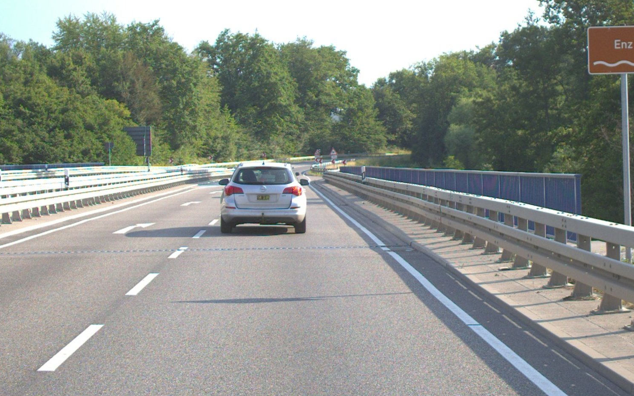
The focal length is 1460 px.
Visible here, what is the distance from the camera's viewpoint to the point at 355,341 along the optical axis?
40.3 feet

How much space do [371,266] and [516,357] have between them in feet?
29.9

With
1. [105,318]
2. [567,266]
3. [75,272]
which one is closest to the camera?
[105,318]

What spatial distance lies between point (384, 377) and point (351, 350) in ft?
4.71

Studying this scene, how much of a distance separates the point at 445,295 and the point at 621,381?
6432 millimetres

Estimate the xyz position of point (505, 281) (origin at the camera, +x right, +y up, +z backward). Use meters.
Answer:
(2.23, -0.98, -17.25)

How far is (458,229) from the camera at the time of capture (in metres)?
27.0

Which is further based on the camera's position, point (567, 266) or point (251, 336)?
point (567, 266)

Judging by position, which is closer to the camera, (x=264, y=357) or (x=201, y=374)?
(x=201, y=374)

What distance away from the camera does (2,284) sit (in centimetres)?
1725

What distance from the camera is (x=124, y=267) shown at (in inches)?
781

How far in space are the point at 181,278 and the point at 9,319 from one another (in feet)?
16.1

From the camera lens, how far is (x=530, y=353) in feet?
37.6

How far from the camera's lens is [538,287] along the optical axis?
1647 centimetres

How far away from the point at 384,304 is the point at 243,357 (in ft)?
14.7

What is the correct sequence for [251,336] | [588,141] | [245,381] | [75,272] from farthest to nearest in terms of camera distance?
[588,141] → [75,272] → [251,336] → [245,381]

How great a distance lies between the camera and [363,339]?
1238 cm

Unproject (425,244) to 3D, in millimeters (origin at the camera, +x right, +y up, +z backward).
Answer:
(1899, -807, -25629)

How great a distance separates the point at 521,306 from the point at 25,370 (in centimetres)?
601

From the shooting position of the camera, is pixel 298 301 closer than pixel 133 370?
No

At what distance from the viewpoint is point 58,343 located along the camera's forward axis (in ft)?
38.7

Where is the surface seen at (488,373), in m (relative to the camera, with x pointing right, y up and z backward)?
(1.22, -1.24, -10.41)

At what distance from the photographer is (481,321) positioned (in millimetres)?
13799
